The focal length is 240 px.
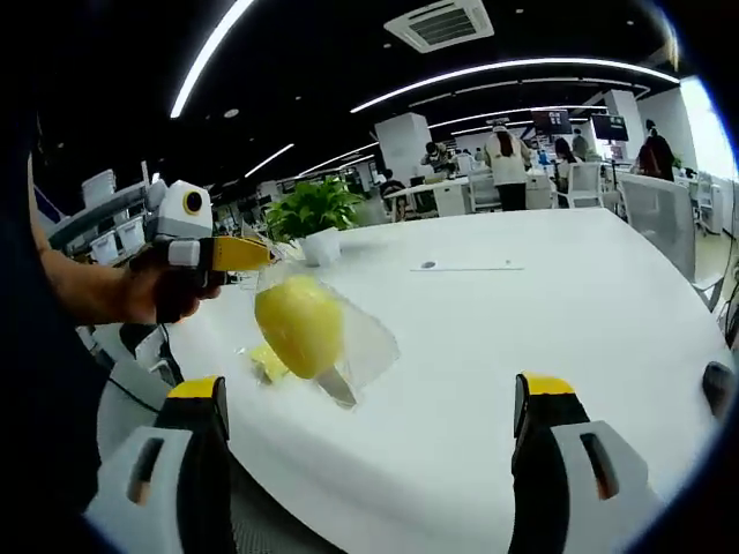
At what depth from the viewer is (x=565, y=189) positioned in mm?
1788

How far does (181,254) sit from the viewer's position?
0.16 metres

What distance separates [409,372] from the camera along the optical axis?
309mm

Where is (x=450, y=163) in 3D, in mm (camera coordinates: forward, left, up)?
(3824, -1400, 1932)

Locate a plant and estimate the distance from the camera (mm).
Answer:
(311, 210), 812 mm

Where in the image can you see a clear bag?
[335,329]

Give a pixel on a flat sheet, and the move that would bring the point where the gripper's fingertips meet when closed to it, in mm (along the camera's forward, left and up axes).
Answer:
(468, 268), offset (423, -220, 67)

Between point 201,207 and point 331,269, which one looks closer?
point 201,207

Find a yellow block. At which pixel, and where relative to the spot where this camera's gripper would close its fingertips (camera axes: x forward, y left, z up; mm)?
[299,323], offset (20, 57, 23)

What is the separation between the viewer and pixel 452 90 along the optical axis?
12.103 feet

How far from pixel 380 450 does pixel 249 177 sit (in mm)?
6526

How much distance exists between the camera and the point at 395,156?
509.6 cm

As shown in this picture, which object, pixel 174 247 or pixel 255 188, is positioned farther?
pixel 255 188

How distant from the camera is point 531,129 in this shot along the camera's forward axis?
170.48 inches

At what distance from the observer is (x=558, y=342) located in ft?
0.83

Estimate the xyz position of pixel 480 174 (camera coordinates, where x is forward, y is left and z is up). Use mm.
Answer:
(2660, -1372, 1231)

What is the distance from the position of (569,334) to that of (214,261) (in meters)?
0.43

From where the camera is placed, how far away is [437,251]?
28.30 inches

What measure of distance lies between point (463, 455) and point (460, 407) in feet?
0.20

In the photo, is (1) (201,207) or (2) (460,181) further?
(2) (460,181)

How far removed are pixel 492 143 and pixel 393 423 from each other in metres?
2.69
